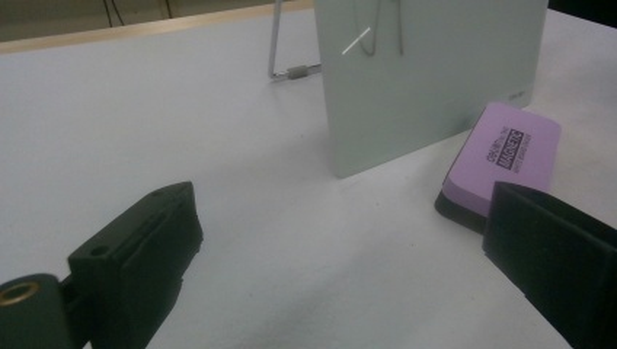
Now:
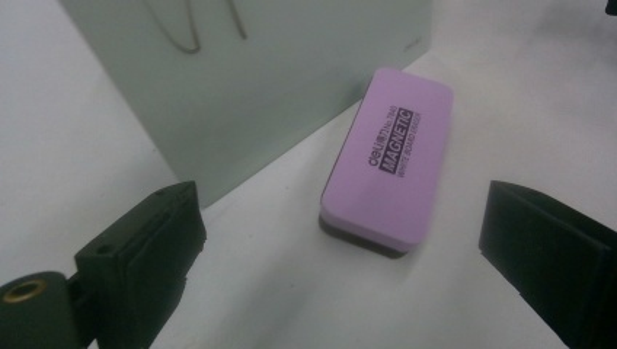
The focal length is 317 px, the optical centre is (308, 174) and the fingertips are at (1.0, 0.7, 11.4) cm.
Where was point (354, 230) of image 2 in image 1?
[473, 204]
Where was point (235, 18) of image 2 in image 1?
[400, 39]
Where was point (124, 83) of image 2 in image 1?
[328, 63]
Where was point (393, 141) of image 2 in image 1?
[507, 149]
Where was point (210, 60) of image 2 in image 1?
[379, 65]
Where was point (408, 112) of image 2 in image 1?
[519, 133]
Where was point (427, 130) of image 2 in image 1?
[537, 147]
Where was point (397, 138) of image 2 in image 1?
[510, 147]
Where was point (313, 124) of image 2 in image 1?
[430, 139]
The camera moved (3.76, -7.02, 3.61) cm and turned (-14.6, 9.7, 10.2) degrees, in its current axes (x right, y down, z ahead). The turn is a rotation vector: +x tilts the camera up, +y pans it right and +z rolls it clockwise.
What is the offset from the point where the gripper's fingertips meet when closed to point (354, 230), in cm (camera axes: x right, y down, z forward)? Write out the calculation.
In image 1: (473, 204)
Lens distortion: small
Without the rotation = (473, 204) rotated by (14.6, -9.7, -10.2) degrees = (408, 100)
Parallax in y = 100 − 230 = -130 px
Pixels from centre = 100 − 174 = -74 px
Depth = (focal length × move down − pixels from centre × move ahead) / parallax = (317 × (-7.02) − (-74) × 3.61) / (-130) = (-2225.34 − (-267.14)) / (-130) = -1958.2 / (-130) = 15.1 cm
Right of the camera = (x − centre x) × depth / focal length = (354 − 308) × 15.1 / 317 = 2.2 cm
Down from the camera = (y − centre y) × depth / focal length = (230 − 174) × 15.1 / 317 = 2.7 cm
Offset = (right, down, depth) − fingertips = (2.2, 2.7, 15.1) − (1.0, 0.7, 11.4) = (1.2, 2.0, 3.7) cm
If I closed now, would that point be between the fingertips? no
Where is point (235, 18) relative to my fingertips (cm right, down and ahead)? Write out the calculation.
In image 1: (400, 39)
Lens distortion: small
Without the rotation = (400, 39) rotated by (14.6, -9.7, -10.2) degrees = (318, -76)
Parallax in y = -76 − 18 = -94 px
Pixels from centre = -76 − 174 = -250 px
Depth = (focal length × move down − pixels from centre × move ahead) / parallax = (317 × (-7.02) − (-250) × 3.61) / (-94) = (-2225.34 − (-902.5)) / (-94) = -1322.84 / (-94) = 14.1 cm
Right of the camera = (x − centre x) × depth / focal length = (235 − 308) × 14.1 / 317 = -3.2 cm
Down from the camera = (y − centre y) × depth / focal length = (18 − 174) × 14.1 / 317 = -6.9 cm
Offset = (right, down, depth) − fingertips = (-3.2, -6.9, 14.1) − (1.0, 0.7, 11.4) = (-4.2, -7.6, 2.7) cm
If I closed now, would that point be between the fingertips? no
